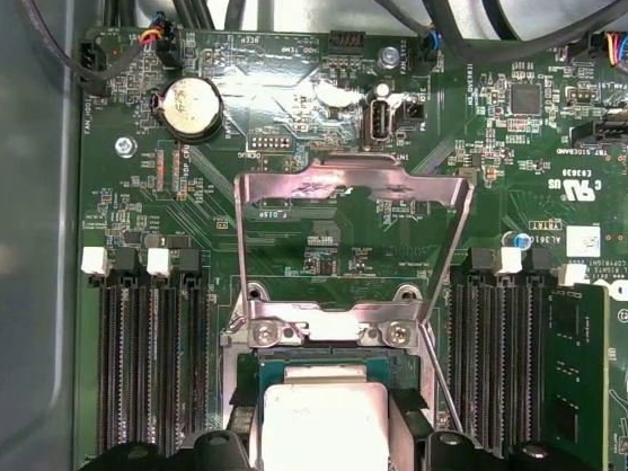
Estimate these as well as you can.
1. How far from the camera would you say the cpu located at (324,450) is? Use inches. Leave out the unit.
5.4
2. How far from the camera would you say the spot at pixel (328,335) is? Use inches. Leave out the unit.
6.1
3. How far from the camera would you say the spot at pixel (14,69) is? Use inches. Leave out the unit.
4.8
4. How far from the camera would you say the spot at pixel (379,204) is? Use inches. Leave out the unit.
6.5
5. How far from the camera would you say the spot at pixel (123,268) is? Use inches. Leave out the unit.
5.5
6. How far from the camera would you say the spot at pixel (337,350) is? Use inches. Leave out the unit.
6.2
